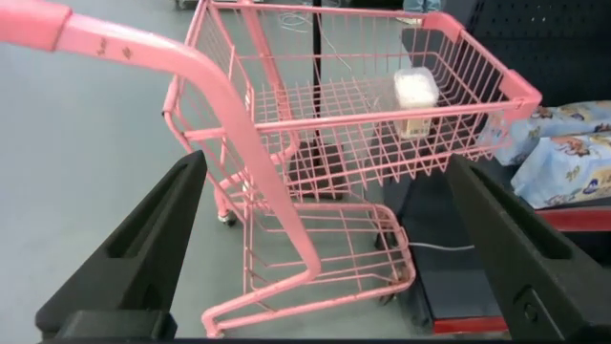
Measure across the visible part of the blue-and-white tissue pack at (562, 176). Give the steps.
Physical size ≈ 11.0 cm
Endpoints: (559, 137), (564, 203)
Apparent size = √((564 - 559)² + (203 - 137)²) = 66 px
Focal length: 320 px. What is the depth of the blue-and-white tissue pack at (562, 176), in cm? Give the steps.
Distance from the camera = focal length × physical size / apparent size = 320 × 11.0 / 66 = 53.3 cm
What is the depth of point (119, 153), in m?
1.409
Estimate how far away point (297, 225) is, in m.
0.478
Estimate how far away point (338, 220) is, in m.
1.106
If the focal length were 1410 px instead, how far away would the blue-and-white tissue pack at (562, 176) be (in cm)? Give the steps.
Distance from the camera = focal length × physical size / apparent size = 1410 × 11.0 / 66 = 235.0 cm
